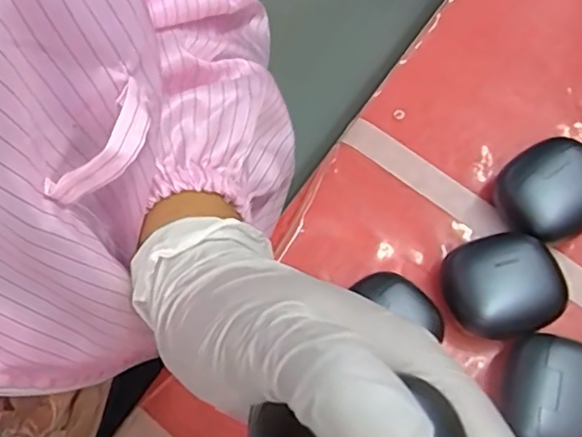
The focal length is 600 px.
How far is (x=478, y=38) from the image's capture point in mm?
390

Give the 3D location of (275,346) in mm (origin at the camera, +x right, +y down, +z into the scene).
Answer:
(-4, 28, 133)

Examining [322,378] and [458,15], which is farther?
[458,15]

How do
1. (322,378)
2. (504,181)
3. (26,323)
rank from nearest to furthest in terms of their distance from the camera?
(322,378)
(26,323)
(504,181)

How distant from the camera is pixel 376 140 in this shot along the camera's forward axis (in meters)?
0.363

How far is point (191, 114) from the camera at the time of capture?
0.226m

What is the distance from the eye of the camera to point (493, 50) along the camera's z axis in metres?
0.384

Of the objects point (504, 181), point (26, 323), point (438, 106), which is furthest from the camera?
point (438, 106)

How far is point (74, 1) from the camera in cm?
14.6

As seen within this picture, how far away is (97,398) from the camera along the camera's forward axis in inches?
10.63

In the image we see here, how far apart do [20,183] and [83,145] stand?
0.84 inches

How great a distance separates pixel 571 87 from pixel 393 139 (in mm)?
113

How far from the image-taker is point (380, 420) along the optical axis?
11.6cm

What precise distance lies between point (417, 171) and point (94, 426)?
8.68 inches

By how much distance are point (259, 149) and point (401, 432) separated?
166 millimetres

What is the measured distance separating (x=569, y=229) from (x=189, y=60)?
21.6 centimetres

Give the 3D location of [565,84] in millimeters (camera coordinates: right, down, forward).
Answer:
(164, -81, 379)

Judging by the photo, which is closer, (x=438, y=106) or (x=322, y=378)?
(x=322, y=378)

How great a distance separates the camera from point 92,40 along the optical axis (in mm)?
157

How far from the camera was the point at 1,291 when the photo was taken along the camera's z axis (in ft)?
0.569

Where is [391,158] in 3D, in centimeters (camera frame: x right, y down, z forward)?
(5.8, -3.5, 35.7)

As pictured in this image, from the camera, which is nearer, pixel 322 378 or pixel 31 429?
pixel 322 378

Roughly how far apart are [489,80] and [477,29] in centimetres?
4.1
